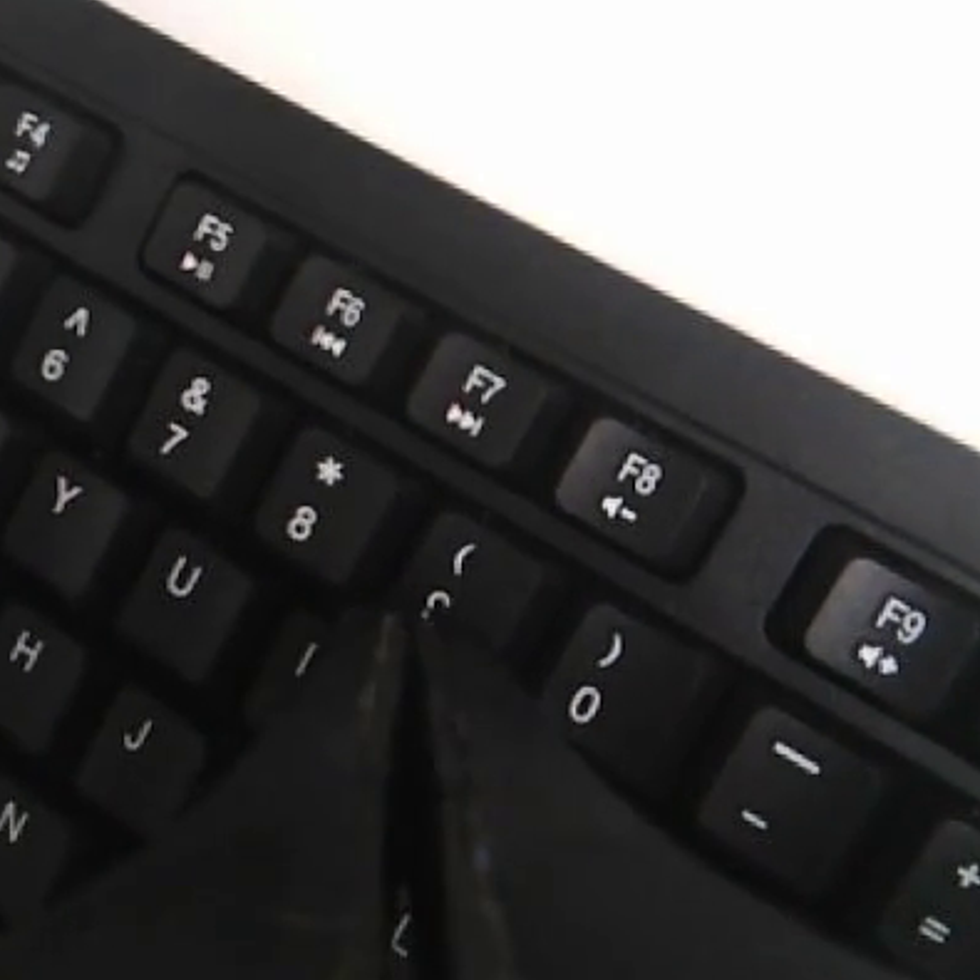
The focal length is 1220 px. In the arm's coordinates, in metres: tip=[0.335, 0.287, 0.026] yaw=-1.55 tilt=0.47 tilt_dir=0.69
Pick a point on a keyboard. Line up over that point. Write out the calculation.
Keyboard: pixel (43, 370)
Spot straight below the gripper: (450, 724)
Offset right in the image ≈ -0.054 m
Offset up in the image ≈ 0.040 m
Image right, in the arm's axes = (cos(yaw), sin(yaw)) = (cos(-1.55), sin(-1.55)) = (0.021, -1.000)
Image up, in the arm's axes = (-sin(yaw), cos(yaw)) = (1.000, 0.021)
Move = offset right × image right + offset up × image up = -0.054 × (0.021, -1.000) + 0.040 × (1.000, 0.021) = (0.039, 0.055) m
Target = tip + move = (0.335, 0.287) + (0.039, 0.055) = (0.374, 0.342) m
Distance to move = √(0.039² + 0.055²) = 0.067 m
Lined up to begin with (within 0.02 m)? 0.067 ≥ 0.02, so no
